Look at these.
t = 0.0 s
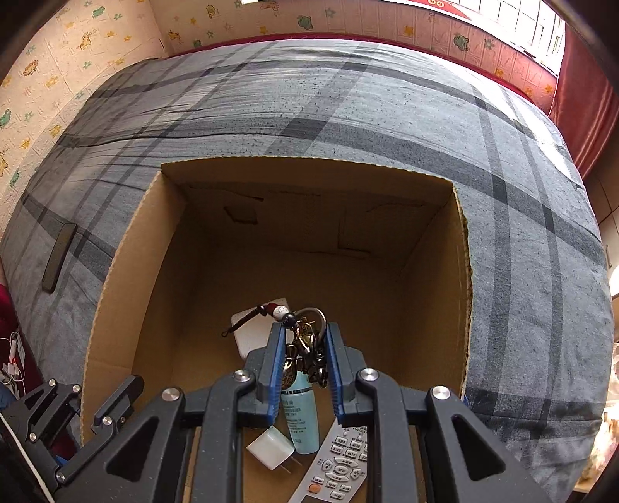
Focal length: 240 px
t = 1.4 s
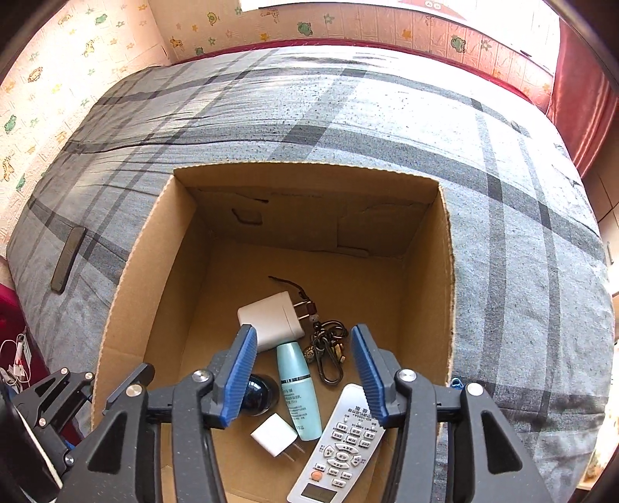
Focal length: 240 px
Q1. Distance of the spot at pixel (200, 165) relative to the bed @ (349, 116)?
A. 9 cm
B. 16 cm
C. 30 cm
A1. C.

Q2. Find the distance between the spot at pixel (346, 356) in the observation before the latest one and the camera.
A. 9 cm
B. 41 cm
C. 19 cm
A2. A.

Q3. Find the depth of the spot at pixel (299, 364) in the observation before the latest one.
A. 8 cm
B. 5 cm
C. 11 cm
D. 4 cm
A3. C.

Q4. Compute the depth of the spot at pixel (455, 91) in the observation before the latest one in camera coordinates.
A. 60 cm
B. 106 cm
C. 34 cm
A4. C.

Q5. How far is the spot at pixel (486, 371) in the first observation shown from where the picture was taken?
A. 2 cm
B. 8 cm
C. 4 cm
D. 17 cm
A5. D.

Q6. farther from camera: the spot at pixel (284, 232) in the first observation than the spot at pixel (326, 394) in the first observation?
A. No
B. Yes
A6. B.

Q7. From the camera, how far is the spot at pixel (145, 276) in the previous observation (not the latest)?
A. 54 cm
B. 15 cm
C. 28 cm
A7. B.

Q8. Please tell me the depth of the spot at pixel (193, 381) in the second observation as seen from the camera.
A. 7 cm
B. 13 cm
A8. A.

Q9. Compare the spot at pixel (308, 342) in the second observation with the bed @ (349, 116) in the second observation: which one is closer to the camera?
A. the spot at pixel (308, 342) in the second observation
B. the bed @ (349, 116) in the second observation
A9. A.

